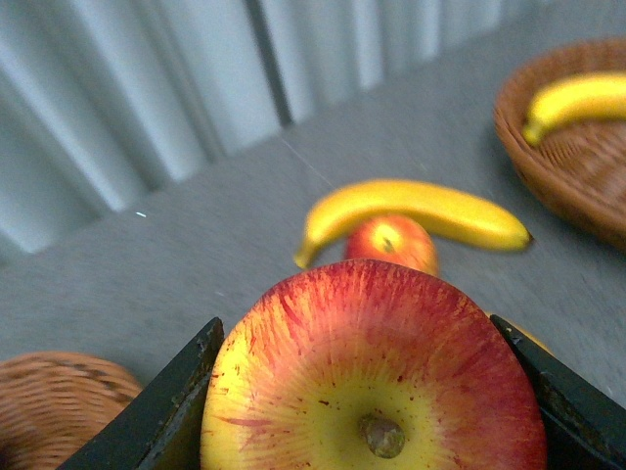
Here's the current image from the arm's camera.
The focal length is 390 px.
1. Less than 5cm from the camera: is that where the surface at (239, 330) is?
No
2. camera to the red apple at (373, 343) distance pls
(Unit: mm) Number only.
71
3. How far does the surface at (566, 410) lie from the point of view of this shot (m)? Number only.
0.069
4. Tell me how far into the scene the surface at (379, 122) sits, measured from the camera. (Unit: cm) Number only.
50.3
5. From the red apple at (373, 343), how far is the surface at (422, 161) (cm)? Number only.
39.0
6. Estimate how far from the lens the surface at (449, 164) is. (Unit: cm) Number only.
41.8
